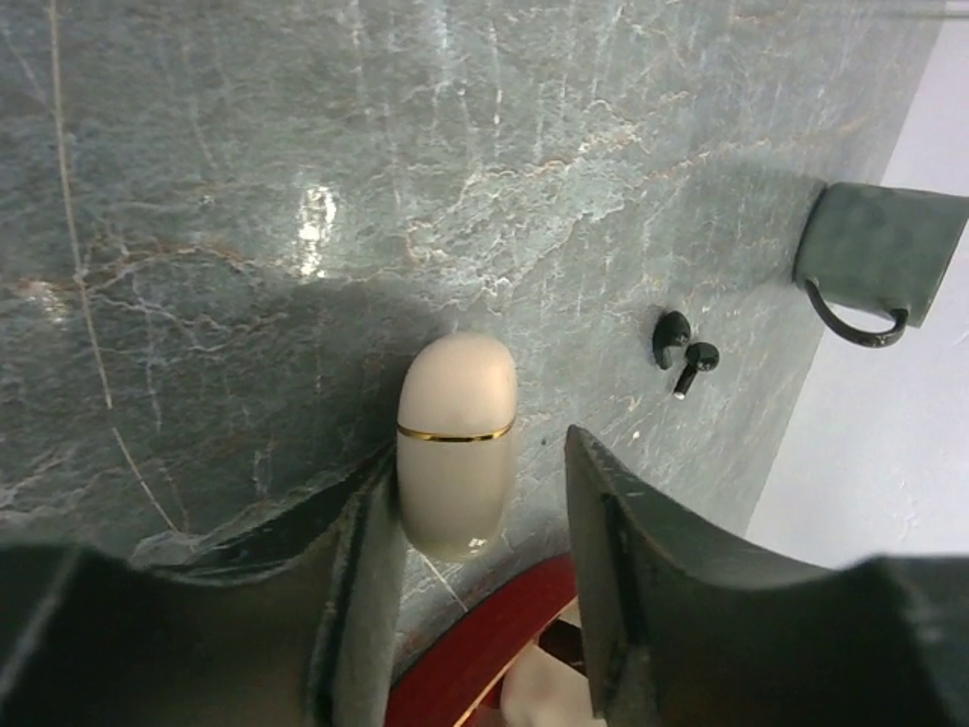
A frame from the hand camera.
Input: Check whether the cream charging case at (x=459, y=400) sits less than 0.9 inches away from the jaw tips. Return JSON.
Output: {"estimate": false}
